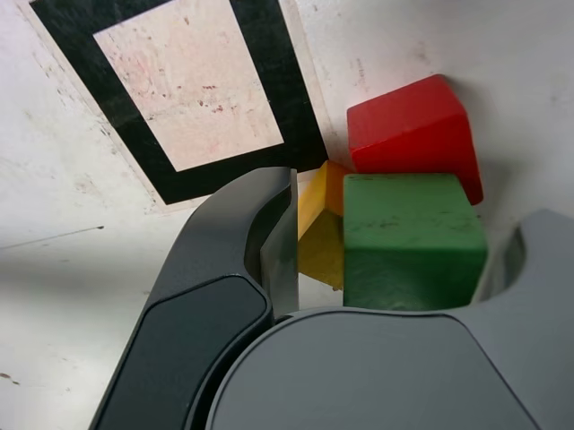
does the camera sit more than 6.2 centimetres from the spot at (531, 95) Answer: yes
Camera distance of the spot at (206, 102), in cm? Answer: 16.1
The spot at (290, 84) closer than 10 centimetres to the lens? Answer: no
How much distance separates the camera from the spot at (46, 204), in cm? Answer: 21.3
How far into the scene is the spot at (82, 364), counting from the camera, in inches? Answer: 13.6
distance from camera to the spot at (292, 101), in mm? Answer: 156
